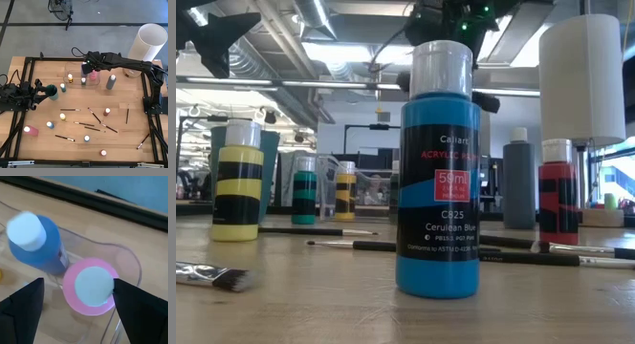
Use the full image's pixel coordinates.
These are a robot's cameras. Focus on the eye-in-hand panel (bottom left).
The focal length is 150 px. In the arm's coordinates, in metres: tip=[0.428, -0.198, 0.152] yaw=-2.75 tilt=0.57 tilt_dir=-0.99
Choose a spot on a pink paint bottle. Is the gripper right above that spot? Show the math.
Pink paint bottle: pixel (93, 287)
Where the gripper would land: (80, 284)
Gap right in the picture ≈ 0.009 m
Gap up in the picture ≈ -0.003 m
Picture right, in the arm's axes = (cos(yaw), sin(yaw)) = (cos(-2.75), sin(-2.75)) = (-0.924, -0.382)
Picture up, in the arm's axes = (-sin(yaw), cos(yaw)) = (0.382, -0.924)
Move = gap right · picture right + gap up · picture up = 0.009 · (-0.924, -0.382) + (-0.003) · (0.382, -0.924) = (-0.009, -0.001) m
Goal = tip + move = (0.428, -0.198) + (-0.009, -0.001) = (0.419, -0.199) m
Length of the move = √((-0.009)² + (-0.001)²) = 0.009 m
Lined up (within 0.02 m)? 0.009 < 0.02, so yes
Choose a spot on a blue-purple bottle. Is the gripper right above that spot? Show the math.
Blue-purple bottle: pixel (39, 246)
Where the gripper would land: (80, 284)
Gap right in the picture ≈ -0.034 m
Gap up in the picture ≈ 0.033 m
Picture right, in the arm's axes = (cos(yaw), sin(yaw)) = (cos(-2.75), sin(-2.75)) = (-0.924, -0.382)
Picture up, in the arm's axes = (-sin(yaw), cos(yaw)) = (0.382, -0.924)
Move = gap right · picture right + gap up · picture up = -0.034 · (-0.924, -0.382) + 0.033 · (0.382, -0.924) = (0.044, -0.018) m
Goal = tip + move = (0.428, -0.198) + (0.044, -0.018) = (0.472, -0.216) m
Length of the move = √(0.044² + (-0.018)²) = 0.048 m
Lined up (within 0.02 m)? 0.048 ≥ 0.02, so no
